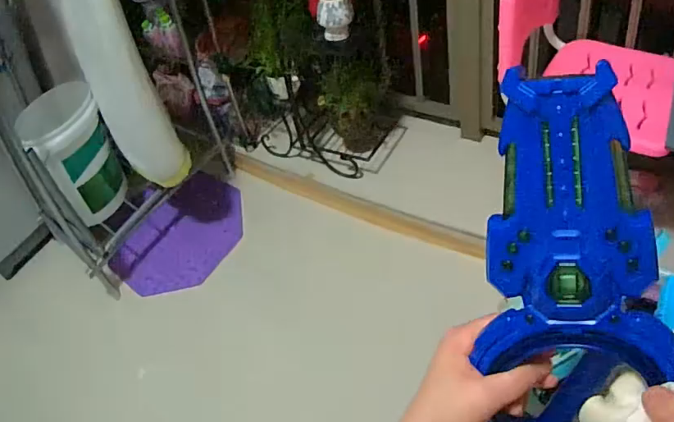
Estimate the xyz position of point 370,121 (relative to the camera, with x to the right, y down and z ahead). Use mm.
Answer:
(102, -275, 1556)

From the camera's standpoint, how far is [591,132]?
0.239 meters

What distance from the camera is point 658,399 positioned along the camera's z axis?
0.870 feet

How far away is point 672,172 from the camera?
3.851 ft

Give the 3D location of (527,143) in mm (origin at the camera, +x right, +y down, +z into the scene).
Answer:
(104, -36, 260)

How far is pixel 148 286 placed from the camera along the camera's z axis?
5.146ft

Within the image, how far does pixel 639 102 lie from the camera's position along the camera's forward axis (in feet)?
3.097

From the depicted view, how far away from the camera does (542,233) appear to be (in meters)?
0.271

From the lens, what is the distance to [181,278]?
1.566 m

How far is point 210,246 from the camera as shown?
64.74 inches

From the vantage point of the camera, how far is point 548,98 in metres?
0.244

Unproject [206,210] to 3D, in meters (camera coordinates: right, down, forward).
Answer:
(-0.462, 0.015, 1.741)
